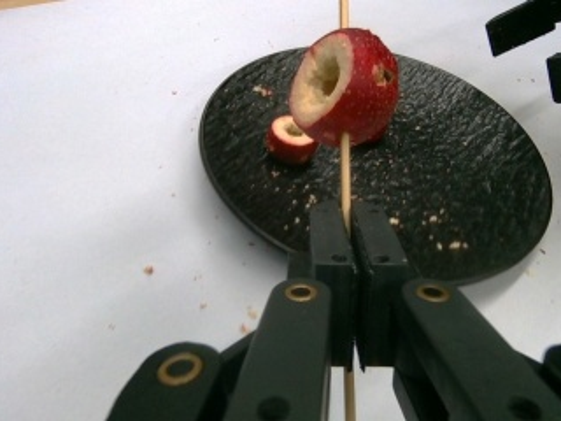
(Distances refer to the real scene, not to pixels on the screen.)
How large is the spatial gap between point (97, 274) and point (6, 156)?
0.101 meters

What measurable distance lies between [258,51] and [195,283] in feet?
0.720

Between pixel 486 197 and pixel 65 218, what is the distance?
0.228 meters

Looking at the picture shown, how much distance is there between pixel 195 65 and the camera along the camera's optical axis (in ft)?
0.983

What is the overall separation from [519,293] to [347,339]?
0.156 meters

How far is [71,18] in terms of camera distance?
1.082 ft

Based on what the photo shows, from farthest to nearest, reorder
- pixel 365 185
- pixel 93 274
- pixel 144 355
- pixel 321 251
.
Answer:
pixel 365 185
pixel 93 274
pixel 144 355
pixel 321 251

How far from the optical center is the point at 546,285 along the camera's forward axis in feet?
0.630

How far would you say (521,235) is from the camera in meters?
0.186

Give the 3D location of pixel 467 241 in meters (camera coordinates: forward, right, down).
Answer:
(0.187, 0.095, 0.016)

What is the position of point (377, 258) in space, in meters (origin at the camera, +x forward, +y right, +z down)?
(0.077, 0.020, 0.010)

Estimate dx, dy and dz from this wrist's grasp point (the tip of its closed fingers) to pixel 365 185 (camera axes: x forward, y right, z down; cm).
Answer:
(10.5, 3.2, -2.2)

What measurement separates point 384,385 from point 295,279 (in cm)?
10.7

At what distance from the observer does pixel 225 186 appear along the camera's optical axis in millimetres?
190

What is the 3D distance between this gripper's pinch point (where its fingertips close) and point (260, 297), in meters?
0.078

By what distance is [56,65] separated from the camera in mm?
284

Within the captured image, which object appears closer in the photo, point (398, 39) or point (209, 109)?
point (209, 109)

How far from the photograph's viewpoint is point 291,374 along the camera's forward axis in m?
0.052

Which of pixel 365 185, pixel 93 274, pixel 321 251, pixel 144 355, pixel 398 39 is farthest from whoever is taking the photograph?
pixel 398 39

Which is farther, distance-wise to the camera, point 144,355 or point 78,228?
point 78,228

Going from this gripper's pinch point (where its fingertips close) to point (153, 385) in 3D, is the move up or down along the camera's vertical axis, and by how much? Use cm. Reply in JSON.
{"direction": "down", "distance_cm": 1.7}

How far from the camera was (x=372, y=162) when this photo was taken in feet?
0.757

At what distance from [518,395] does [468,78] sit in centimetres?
34.4

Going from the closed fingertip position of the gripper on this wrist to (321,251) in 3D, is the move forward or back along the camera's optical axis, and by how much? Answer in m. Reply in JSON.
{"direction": "back", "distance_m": 0.031}

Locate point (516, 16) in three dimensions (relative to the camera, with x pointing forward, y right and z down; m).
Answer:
(0.237, 0.154, -0.127)

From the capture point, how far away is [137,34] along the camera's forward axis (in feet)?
1.059

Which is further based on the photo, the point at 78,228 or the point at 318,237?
the point at 78,228
